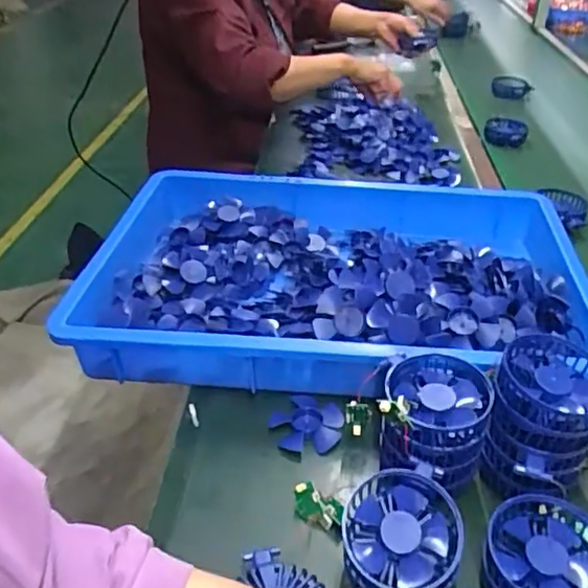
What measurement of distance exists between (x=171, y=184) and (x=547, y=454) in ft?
2.077

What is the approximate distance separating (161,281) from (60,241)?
1.433 meters

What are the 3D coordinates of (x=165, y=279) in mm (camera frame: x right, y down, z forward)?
(-152, -17, 733)

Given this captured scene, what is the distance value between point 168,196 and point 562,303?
0.557m

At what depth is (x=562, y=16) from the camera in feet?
6.689

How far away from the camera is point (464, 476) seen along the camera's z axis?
19.99 inches

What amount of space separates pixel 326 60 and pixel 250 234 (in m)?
0.554

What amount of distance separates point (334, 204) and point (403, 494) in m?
0.507

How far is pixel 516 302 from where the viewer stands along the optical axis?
25.60 inches

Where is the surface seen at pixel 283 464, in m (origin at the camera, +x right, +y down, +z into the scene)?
(-0.010, 0.162, 0.581)

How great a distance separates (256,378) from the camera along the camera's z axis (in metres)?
0.621

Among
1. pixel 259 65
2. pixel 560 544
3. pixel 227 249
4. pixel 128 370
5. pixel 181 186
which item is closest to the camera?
pixel 560 544

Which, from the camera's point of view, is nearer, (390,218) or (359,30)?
(390,218)

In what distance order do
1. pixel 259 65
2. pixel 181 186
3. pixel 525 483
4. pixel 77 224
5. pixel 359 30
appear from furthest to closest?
1. pixel 77 224
2. pixel 359 30
3. pixel 259 65
4. pixel 181 186
5. pixel 525 483

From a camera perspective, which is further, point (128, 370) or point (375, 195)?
point (375, 195)

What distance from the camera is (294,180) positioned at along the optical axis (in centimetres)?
90.1

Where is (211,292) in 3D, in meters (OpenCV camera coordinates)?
(-0.098, -0.002, 0.732)

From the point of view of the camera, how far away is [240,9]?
1.171 meters

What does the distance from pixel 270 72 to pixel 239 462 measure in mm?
898

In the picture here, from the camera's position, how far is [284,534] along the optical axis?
21.40 inches

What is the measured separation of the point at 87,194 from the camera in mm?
2023

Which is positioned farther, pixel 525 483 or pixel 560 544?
pixel 525 483

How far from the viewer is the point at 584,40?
2.032m
